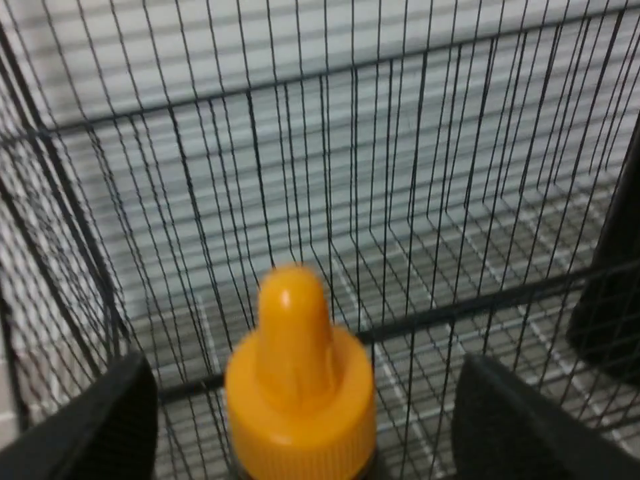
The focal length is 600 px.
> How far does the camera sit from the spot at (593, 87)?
39.9 cm.
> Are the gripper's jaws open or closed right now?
They look open, with the blurry dark tips well apart on either side.
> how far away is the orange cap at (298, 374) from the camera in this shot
Close to 11.1 cm.
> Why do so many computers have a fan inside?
A fan moves air over the hot parts to keep them from overheating.
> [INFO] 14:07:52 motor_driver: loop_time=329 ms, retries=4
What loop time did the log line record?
329 ms
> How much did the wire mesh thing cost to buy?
Can't tell from a photo.
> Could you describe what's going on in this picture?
A bright orange object with a narrow, rounded top and a wider round base stands in the foreground, near blurry dark shapes at the bottom of the view. Behind it is a dark wire mesh structure, with a pale, horizontally lined surface further back. Another dark object is partly visible at the right edge.
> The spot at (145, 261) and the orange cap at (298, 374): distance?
Looks like 25.8 cm.
